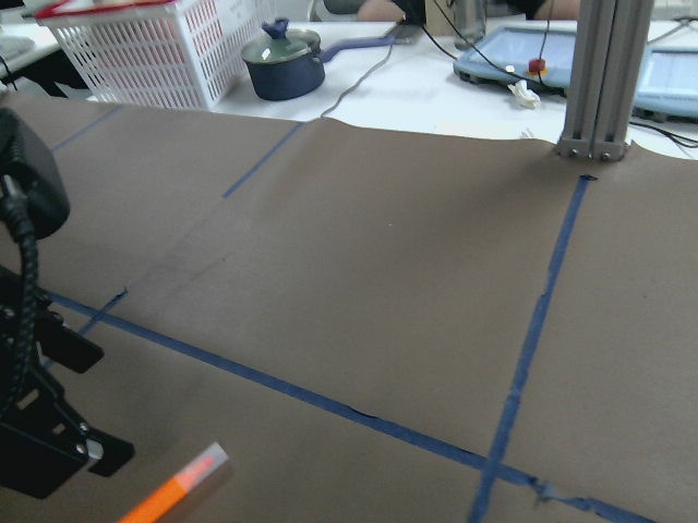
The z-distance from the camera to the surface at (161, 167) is 73.4 cm.
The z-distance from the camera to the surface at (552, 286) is 44.3 cm.
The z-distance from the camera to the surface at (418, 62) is 109.2 cm.
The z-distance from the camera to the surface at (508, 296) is 44.3 cm.
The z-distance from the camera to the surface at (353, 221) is 56.0 cm.
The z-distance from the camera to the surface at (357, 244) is 53.1 cm.
